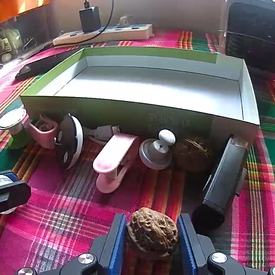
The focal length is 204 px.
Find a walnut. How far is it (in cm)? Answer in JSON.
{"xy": [152, 236], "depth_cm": 9.8}
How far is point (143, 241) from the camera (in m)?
0.10
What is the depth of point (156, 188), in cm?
14.8
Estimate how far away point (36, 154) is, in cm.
17.6
